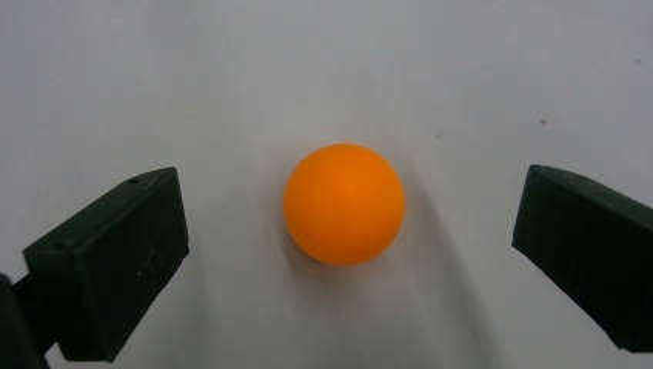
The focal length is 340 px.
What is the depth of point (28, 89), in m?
0.148
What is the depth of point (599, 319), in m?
0.069
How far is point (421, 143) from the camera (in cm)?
14.2
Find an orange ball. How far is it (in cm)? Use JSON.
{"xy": [345, 203], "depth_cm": 10.0}
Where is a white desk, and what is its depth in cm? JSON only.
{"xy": [324, 69], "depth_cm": 15.2}
